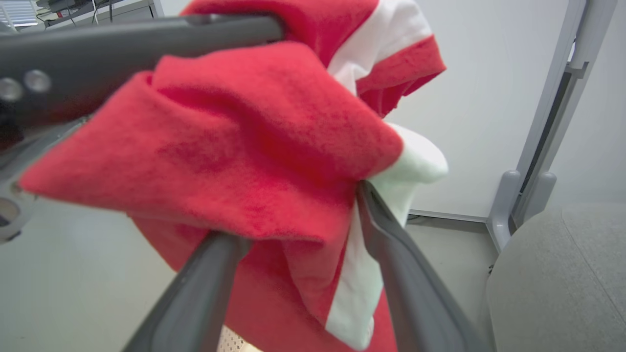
Q: Now find how far point 444,255 is from point 89,304. (Unit: mm)
A: It's about 1035 mm.
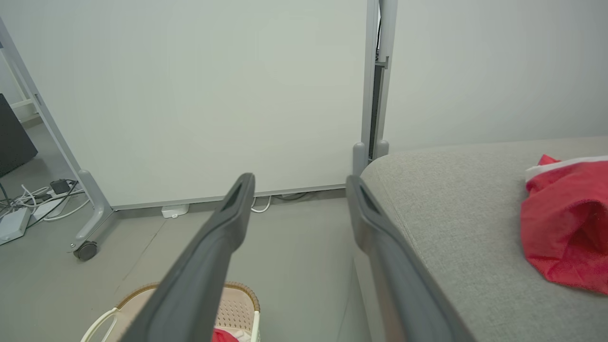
Q: Now find how far point 169,150 is from point 130,307. (Unit: mm)
A: It's about 465 mm.
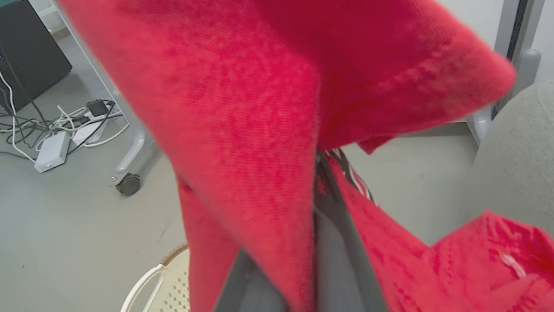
Q: Now find how far point 24,70 is from point 520,132. (Unit: mm)
A: It's about 2165 mm.
